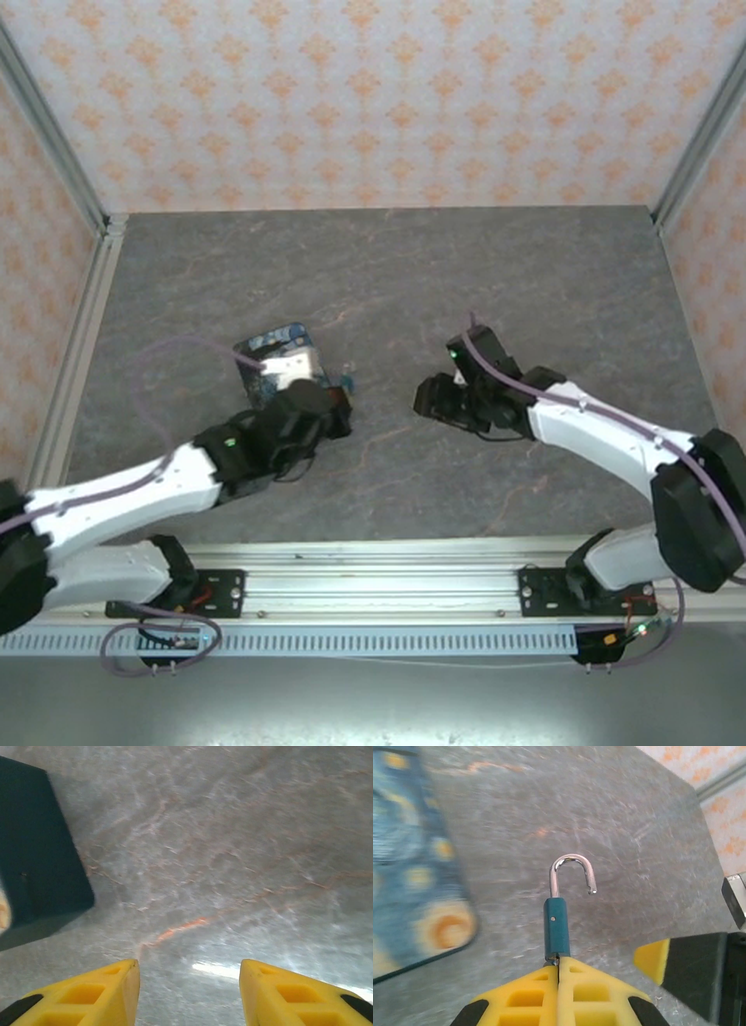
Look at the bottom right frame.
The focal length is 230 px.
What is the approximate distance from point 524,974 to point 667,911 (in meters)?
0.291

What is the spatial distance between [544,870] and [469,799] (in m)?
0.118

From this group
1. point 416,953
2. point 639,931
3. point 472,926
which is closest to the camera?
point 416,953

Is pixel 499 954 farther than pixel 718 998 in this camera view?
Yes

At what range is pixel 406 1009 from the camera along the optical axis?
0.171m

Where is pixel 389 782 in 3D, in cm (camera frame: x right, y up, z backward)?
(-10.9, 6.7, -14.6)

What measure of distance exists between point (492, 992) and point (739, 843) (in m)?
0.786

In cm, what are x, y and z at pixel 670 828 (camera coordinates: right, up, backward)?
(25.4, 13.2, -53.0)

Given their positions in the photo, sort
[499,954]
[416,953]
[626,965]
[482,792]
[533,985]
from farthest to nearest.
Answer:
[626,965], [482,792], [499,954], [416,953], [533,985]

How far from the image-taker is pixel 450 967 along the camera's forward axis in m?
0.197

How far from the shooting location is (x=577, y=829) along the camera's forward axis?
13.70 inches

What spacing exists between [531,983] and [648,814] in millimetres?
499

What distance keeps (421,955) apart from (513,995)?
0.270ft

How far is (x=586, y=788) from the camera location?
0.397m

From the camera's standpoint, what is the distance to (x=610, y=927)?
31.9cm

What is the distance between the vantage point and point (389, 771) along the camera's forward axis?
5.84 inches

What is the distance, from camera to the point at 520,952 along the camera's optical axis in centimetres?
23.5

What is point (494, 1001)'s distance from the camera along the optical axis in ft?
0.209

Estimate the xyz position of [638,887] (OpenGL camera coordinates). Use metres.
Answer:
(0.131, -0.002, -0.385)

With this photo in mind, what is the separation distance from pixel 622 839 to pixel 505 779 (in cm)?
21.7

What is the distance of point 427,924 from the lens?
0.433 feet

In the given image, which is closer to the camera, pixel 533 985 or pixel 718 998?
pixel 533 985

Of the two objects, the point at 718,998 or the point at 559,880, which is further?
the point at 559,880
